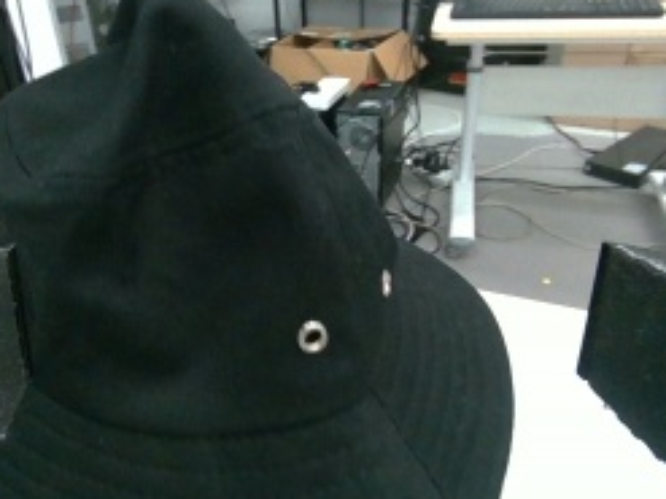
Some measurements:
From the camera, how far is the hat seen at (208, 284)? Roughly is fine. Answer: Roughly 16 cm
Is the spot at (306, 405) more distant from the camera than 8 cm? Return a boolean. Answer: True
Is the spot at (381, 9) or is the spot at (74, 357) the farther one from the camera? Answer: The spot at (381, 9)
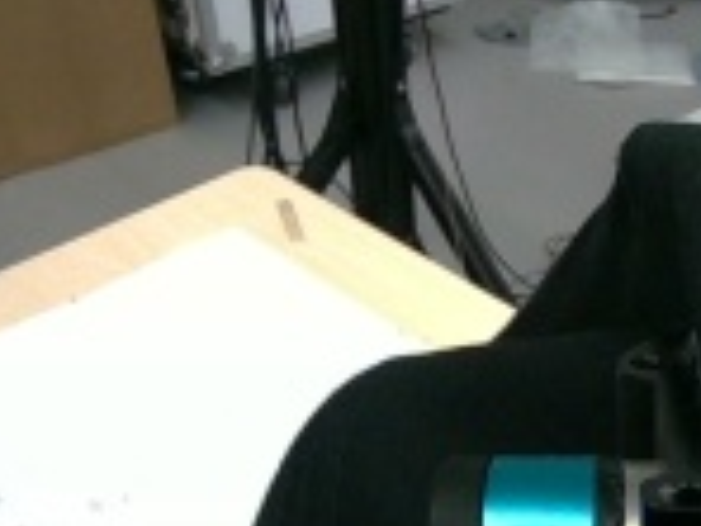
From the camera, how far is the spot at (59, 163)? Roughly is fine. Answer: Roughly 235 cm
Is the spot at (599, 499) more distant from the camera than 3 cm? Return a boolean. Answer: True
Is the spot at (509, 253) or is the spot at (177, 172) the farther one from the camera? Answer: The spot at (177, 172)
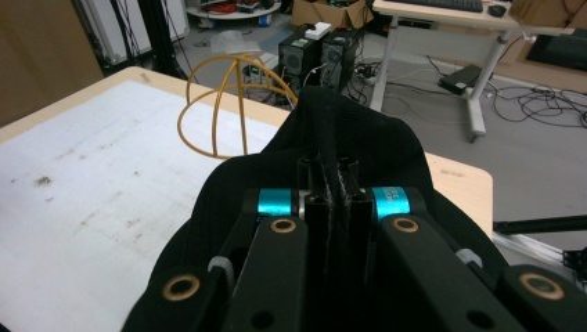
From the camera, how far is the spot at (476, 15)? Roughly is fine. Answer: Roughly 128 cm
Is the spot at (116, 219) more distant from the camera than 27 cm? Return a boolean. Answer: True
